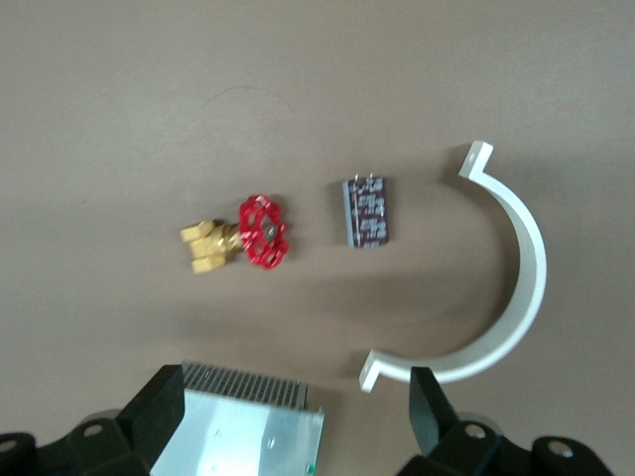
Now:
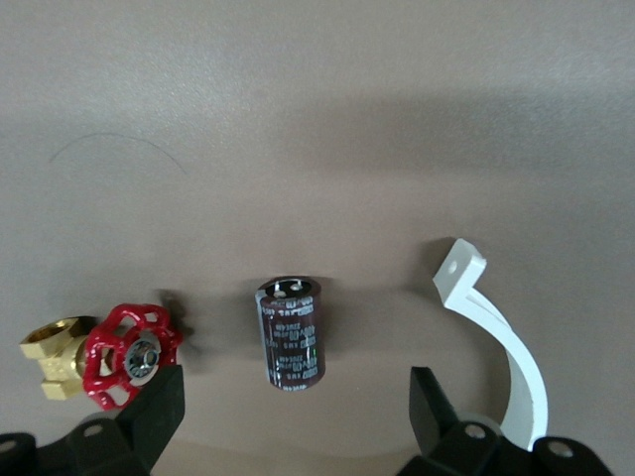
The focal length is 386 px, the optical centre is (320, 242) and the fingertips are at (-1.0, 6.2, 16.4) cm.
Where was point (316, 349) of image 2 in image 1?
[385, 217]
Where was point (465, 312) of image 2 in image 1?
[482, 182]
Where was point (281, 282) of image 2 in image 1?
[359, 174]
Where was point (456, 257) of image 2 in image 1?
[473, 150]
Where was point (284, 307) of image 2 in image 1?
[365, 184]
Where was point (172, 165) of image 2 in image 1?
[283, 105]
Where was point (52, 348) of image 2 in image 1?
[204, 230]
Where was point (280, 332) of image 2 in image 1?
[362, 202]
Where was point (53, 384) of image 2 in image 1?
[201, 259]
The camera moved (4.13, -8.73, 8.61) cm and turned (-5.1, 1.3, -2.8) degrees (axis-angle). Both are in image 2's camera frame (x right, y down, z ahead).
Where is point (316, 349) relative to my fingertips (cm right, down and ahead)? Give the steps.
Same point in image 1: (385, 217)
Lens distortion: small
Corrected for the turn = (385, 217) rotated by (5.1, -1.3, 2.8) degrees = (379, 185)
Shift in y = 185 − 349 = -164 px
Pixels from centre = 185 − 242 = -57 px
Depth = (focal length × move down − pixels from centre × move ahead) ÷ shift = (386 × (-8.73) − (-57) × 8.61) ÷ (-164) = (-3369.78 − (-490.77)) ÷ (-164) = -2879.01 ÷ (-164) = 17.6 cm
Right of the camera = (x − centre x) × depth ÷ focal length = (316 − 320) × 17.6 ÷ 386 = -0.2 cm
Down from the camera = (y − centre y) × depth ÷ focal length = (349 − 242) × 17.6 ÷ 386 = 4.9 cm
From the fingertips = (right, down, depth) − fingertips = (-0.2, 4.9, 17.6) − (-1.0, 6.2, 16.4) = (0.8, -1.3, 1.2) cm
Would closing now pinch that exact spot? maybe
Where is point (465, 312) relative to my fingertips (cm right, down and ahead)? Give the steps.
Same point in image 1: (482, 182)
Lens distortion: small
Corrected for the turn = (482, 182) rotated by (5.1, -1.3, 2.8) degrees = (478, 155)
Shift in y = 155 − 312 = -157 px
Pixels from centre = 155 − 242 = -87 px
Depth = (focal length × move down − pixels from centre × move ahead) ÷ shift = (386 × (-8.73) − (-87) × 8.61) ÷ (-157) = (-3369.78 − (-749.07)) ÷ (-157) = -2620.71 ÷ (-157) = 16.7 cm
Right of the camera = (x − centre x) × depth ÷ focal length = (465 − 320) × 16.7 ÷ 386 = 6.3 cm
Down from the camera = (y − centre y) × depth ÷ focal length = (312 − 242) × 16.7 ÷ 386 = 3.0 cm
From the fingertips = (right, down, depth) − fingertips = (6.3, 3.0, 16.7) − (-1.0, 6.2, 16.4) = (7.3, -3.2, 0.3) cm
Would closing now pinch that exact spot? no
